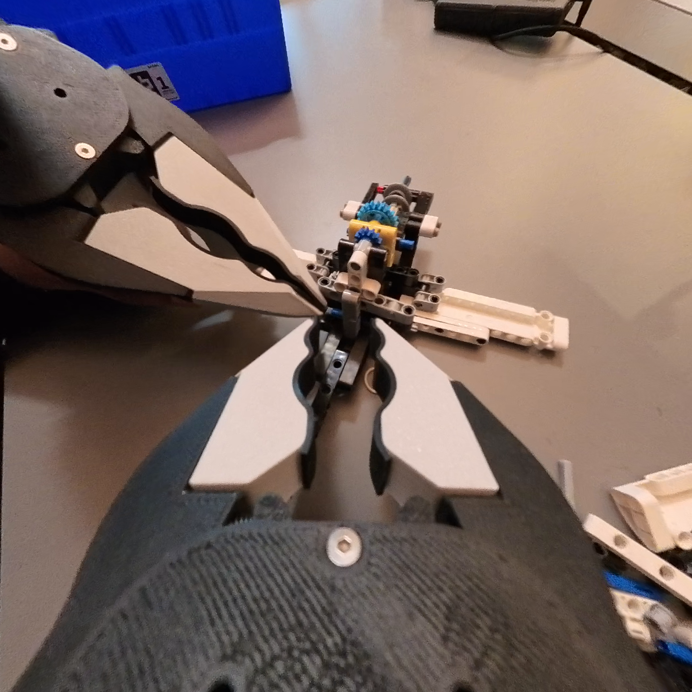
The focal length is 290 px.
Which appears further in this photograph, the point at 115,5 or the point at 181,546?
the point at 115,5

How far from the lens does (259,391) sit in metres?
0.088

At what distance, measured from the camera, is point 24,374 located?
19.4 centimetres

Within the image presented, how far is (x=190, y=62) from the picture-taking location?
268 millimetres

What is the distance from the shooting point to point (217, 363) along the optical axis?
0.186 m

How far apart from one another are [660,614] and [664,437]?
0.258ft

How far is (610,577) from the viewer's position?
0.124 m

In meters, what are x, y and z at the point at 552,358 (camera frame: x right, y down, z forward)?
(0.121, 0.007, 0.170)

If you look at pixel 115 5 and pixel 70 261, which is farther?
pixel 115 5

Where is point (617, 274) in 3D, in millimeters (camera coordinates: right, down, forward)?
(176, -47, 188)

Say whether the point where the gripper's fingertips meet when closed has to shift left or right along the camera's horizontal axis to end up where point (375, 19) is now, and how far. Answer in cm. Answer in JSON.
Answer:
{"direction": "right", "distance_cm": 3.6}

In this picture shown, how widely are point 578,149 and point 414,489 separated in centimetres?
31.0

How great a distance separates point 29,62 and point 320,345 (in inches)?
6.38

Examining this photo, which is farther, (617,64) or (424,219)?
(617,64)

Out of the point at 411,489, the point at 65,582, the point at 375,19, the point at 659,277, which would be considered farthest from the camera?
the point at 375,19

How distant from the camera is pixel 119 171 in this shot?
0.126 m

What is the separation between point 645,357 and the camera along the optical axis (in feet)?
0.541

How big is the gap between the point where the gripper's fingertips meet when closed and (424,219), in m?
0.072

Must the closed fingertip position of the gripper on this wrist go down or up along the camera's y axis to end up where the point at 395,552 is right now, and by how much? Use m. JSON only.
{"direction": "down", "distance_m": 0.049}

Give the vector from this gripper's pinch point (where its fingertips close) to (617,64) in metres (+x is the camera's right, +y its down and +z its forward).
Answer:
(0.258, -0.253, 0.124)

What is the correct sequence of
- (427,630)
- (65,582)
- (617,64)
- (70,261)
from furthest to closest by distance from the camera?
(617,64)
(65,582)
(70,261)
(427,630)

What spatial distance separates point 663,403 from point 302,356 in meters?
0.193

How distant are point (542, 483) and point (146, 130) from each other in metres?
0.187

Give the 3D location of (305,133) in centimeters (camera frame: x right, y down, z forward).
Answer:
(-3.9, -20.1, 27.5)

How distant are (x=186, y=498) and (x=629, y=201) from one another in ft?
1.029

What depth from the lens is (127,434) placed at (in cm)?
17.2

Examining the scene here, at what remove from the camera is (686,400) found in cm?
15.4
